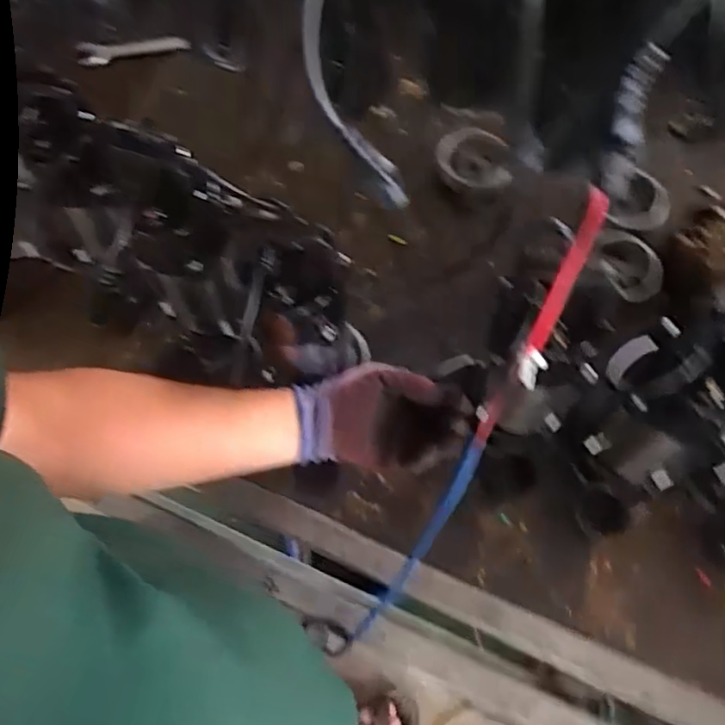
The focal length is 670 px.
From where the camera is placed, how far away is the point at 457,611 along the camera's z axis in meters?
0.702

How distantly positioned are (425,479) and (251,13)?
471mm

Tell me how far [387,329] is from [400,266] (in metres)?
0.081

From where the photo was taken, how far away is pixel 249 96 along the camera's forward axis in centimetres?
91.5

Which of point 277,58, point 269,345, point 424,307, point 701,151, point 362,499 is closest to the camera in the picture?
point 277,58

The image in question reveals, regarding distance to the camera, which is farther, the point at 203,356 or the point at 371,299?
the point at 371,299

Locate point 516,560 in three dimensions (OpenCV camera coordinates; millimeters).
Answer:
(170, 219, 745)

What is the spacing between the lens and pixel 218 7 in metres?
0.521

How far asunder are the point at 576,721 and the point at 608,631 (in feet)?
0.307

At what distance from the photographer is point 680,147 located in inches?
36.74

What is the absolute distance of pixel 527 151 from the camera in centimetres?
39.0

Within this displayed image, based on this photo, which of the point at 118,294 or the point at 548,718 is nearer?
the point at 548,718

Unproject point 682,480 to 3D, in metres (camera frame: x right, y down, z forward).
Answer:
(0.335, 0.123, 0.705)

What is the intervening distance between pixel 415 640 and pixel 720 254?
0.544m

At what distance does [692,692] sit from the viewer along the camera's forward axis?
660 millimetres

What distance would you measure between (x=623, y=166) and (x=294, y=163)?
61.1 centimetres

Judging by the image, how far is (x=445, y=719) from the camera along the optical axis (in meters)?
1.317

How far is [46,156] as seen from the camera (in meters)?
0.605

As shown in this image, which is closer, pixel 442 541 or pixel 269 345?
pixel 269 345

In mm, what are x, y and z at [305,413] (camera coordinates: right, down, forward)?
(-54, 48, 636)

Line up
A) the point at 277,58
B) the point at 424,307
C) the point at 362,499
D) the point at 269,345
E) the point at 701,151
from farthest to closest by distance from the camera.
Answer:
the point at 701,151
the point at 424,307
the point at 362,499
the point at 269,345
the point at 277,58

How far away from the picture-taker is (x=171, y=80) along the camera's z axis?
95.0cm

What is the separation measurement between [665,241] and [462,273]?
326mm
